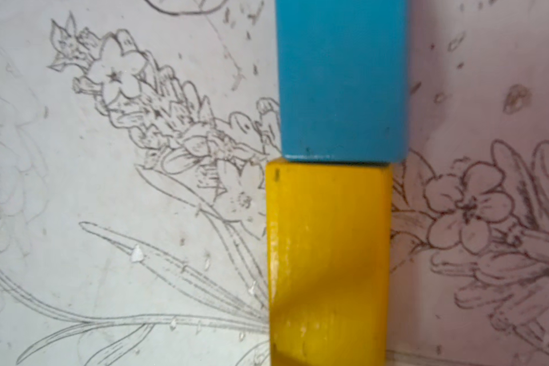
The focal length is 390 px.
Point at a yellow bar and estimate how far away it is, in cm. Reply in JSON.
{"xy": [329, 205], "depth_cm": 9.0}
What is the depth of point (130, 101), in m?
0.119
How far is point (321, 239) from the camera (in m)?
0.091
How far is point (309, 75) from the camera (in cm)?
8.7
